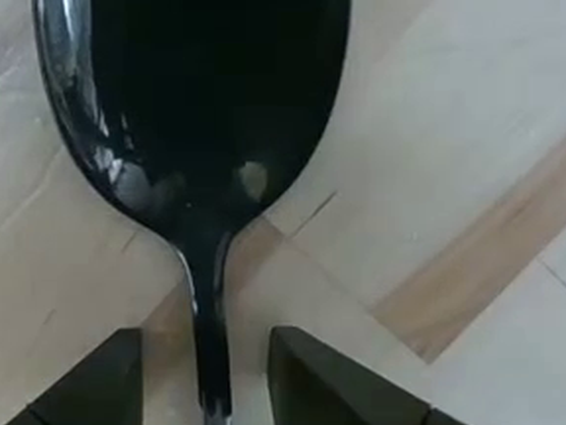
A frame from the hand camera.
The real-world distance between pixel (217, 63) and the metal spoon at (191, 65) is approximately 4 mm.
The distance from the camera to the metal spoon at (191, 65) is 91 mm.
The photo places pixel (89, 176) at a depth of 91 mm.
Measured in 3D, the distance from pixel (77, 73) to pixel (113, 231) is 25 mm.
Pixel (464, 140) appears at a camera distance of 108 mm.
Looking through the camera, pixel (454, 152) is about 108 mm away.
